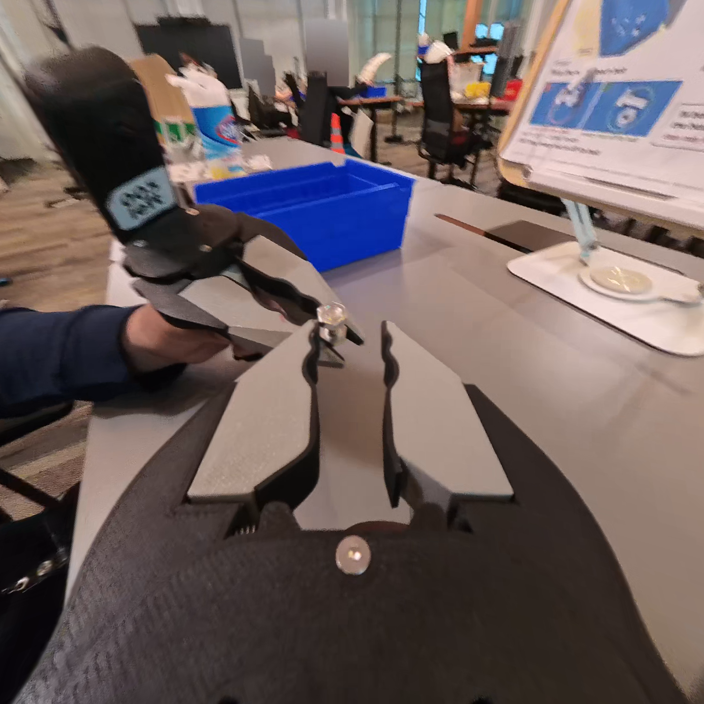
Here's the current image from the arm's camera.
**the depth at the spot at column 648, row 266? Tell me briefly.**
About 401 mm.

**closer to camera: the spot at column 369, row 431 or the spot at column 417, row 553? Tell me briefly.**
Looks like the spot at column 417, row 553.

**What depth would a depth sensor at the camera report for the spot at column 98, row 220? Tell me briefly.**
Depth: 3162 mm.

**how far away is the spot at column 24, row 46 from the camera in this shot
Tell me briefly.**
Around 3900 mm.

